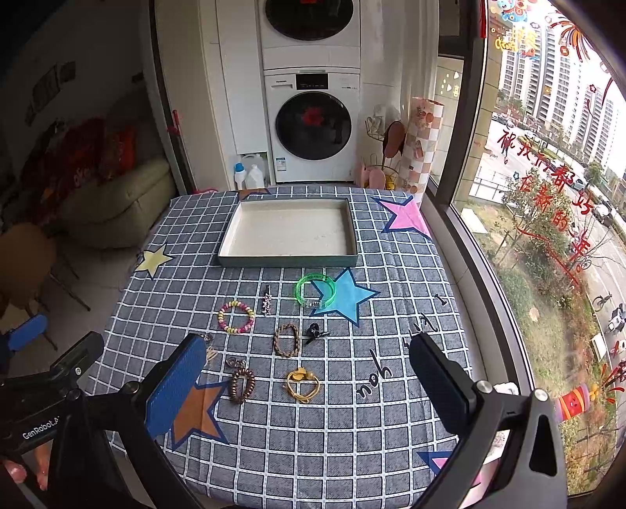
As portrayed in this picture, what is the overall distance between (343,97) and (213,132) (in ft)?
2.673

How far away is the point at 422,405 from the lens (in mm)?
303

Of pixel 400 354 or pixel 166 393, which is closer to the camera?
pixel 166 393

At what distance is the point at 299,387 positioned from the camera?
1.119 ft

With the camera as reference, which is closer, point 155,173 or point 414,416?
point 414,416

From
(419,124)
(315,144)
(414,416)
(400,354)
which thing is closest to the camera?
(414,416)

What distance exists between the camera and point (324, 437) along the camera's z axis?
28.7 centimetres

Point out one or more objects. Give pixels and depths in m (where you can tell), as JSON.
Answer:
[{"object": "yellow hair tie", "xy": [302, 384]}, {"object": "empty green-rimmed tray", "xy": [287, 260], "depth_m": 0.483}, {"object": "brown coil hair tie", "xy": [242, 385]}, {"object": "pink-yellow bead bracelet", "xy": [236, 316]}, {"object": "braided brown bracelet", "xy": [287, 340]}, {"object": "green bangle", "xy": [315, 289]}]

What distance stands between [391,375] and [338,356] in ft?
0.307

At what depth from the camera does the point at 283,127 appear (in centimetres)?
138.8

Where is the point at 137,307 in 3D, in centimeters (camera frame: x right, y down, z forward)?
(-38.0, 9.1, 44.0)

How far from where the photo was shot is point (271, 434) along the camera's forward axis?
291 millimetres

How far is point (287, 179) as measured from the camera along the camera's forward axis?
171.9 centimetres

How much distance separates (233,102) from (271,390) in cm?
162.7

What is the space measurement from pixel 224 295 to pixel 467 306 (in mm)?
1151

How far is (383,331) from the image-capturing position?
39.6 cm

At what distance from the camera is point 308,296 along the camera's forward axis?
1.483 ft

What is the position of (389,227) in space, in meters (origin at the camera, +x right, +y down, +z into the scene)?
(0.208, -0.100, 0.575)
